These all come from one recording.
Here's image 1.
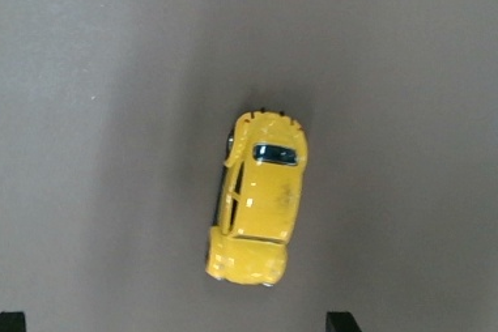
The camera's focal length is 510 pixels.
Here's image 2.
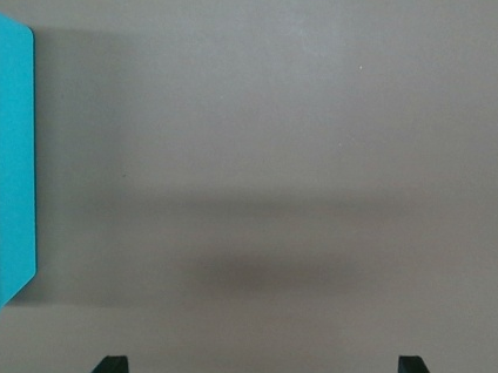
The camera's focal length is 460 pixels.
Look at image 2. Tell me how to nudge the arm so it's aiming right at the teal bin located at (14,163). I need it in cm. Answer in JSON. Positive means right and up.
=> {"right_cm": -29, "up_cm": 6}
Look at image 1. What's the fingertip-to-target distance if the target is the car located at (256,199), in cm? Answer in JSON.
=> {"value_cm": 12}
